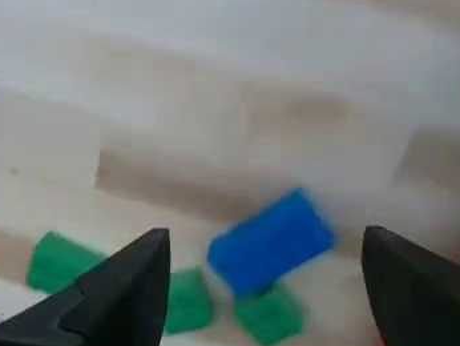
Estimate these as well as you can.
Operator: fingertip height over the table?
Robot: approx. 12.4 cm
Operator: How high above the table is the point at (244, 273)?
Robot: approx. 2.0 cm
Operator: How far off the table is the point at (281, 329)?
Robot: approx. 1.6 cm
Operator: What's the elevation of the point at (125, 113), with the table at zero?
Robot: approx. 0.0 cm
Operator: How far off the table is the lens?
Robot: approx. 21.8 cm
